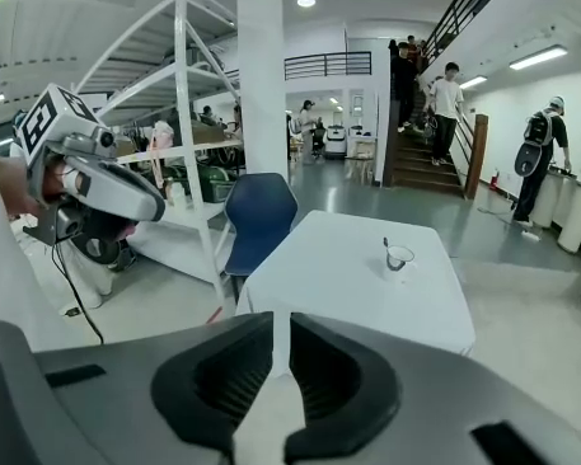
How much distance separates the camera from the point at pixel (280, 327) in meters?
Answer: The point at pixel (280, 327) appears at a camera distance of 0.55m.
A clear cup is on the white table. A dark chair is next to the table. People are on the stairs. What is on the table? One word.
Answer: cup
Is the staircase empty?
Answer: No, people are on it.
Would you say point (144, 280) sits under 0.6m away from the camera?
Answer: Nope.
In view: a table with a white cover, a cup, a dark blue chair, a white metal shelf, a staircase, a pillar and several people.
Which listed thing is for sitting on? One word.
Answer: chair
